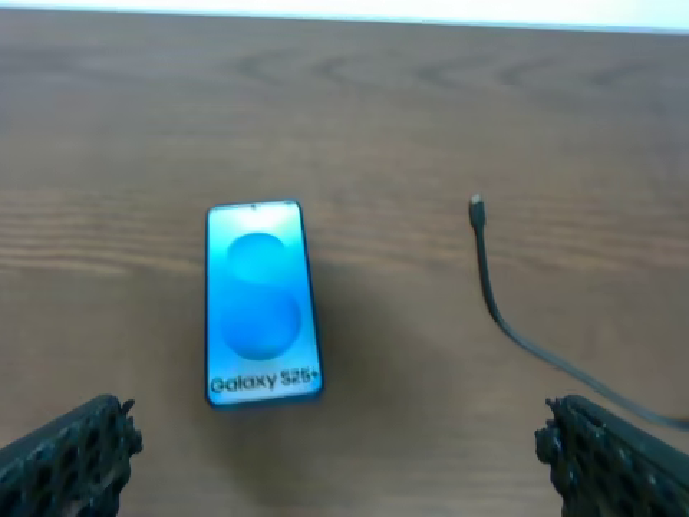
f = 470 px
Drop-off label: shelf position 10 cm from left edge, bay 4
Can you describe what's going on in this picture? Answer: A smartphone lies face up on a brown wood-grain surface, with a bright screen that reads "Galaxy S25+". To its right, a dark cable curves in from the edge of the view with its connector end pointing away. Two dark, textured gripper fingers reach in from the bottom corners.
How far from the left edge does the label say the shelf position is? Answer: 10 cm
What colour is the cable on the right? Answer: The cable is black or very dark grey.
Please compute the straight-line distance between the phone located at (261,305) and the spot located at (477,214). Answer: 0.193 meters
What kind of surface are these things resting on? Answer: They are resting on a brown surface with a wood-grain look.
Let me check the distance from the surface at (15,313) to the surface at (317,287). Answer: 0.209 meters
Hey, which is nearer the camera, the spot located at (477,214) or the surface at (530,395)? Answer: The surface at (530,395)
